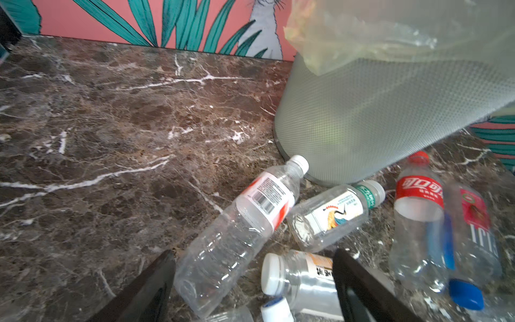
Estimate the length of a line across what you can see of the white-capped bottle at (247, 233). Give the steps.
Real size ≈ 5.9 cm
Edges: (220, 214), (263, 245)
Apparent size = √((263 − 220)² + (245 − 214)²) = 53 px
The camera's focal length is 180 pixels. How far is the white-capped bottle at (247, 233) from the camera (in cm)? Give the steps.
Distance = focal length × real size / apparent size = 180 × 5.9 / 53 = 20.0 cm
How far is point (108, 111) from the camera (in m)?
0.313
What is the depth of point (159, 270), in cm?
7.9
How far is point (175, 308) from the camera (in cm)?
20.4
